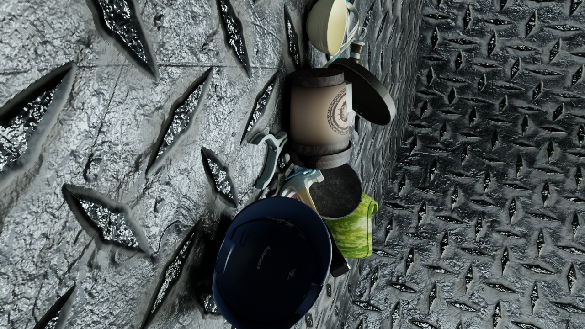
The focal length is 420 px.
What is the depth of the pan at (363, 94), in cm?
118.5
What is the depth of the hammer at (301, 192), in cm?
100.7
